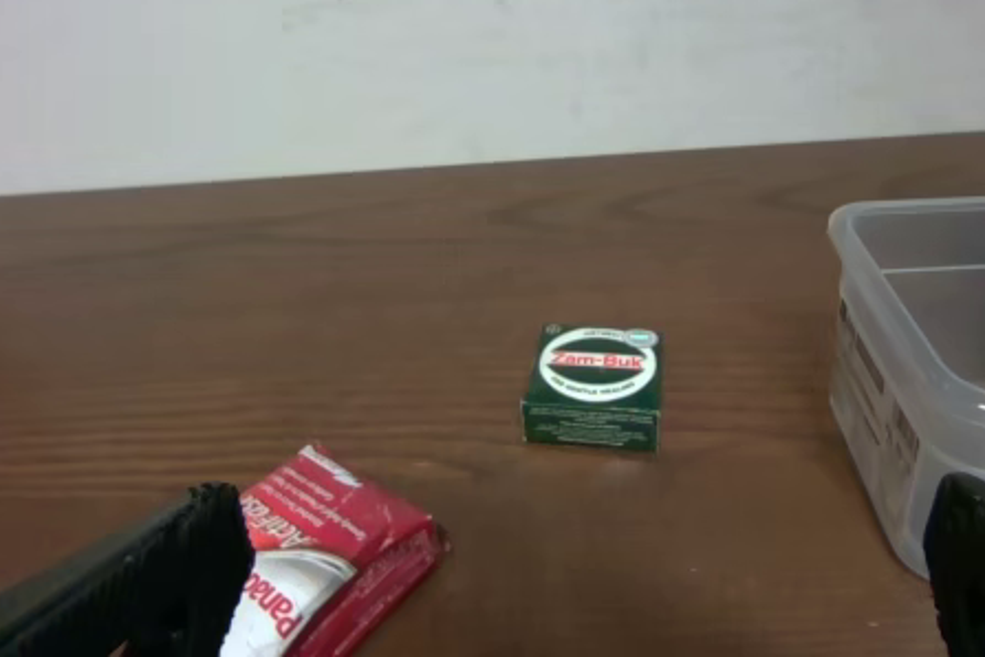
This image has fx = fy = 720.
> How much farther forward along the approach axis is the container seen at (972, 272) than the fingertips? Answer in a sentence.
The fingertips would draw level with the container seen at (972, 272) after a forward move of 21.8 cm.
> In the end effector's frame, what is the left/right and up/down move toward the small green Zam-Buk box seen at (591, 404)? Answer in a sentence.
To center the small green Zam-Buk box seen at (591, 404) on the tool axis, the gripper moves 1.0 cm right and 12.6 cm down.
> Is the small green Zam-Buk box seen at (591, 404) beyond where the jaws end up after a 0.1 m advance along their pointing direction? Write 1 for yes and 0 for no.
1
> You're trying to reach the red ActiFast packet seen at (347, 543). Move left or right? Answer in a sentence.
Relative to the gripper, the red ActiFast packet seen at (347, 543) is on the left.
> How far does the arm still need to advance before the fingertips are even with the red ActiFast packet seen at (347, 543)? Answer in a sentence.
In the gripper's forward direction, the gap from the tips to the red ActiFast packet seen at (347, 543) measures 10.9 cm.
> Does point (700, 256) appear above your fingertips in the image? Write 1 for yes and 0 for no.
1.
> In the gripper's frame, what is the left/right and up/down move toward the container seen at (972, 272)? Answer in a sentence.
In the gripper frame, pointing the fingers straight at the container seen at (972, 272) calls for a shift of 18.3 cm right and 7.4 cm down.
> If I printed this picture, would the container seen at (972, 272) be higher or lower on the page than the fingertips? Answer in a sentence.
In the picture, the container seen at (972, 272) appears higher than the fingertips.
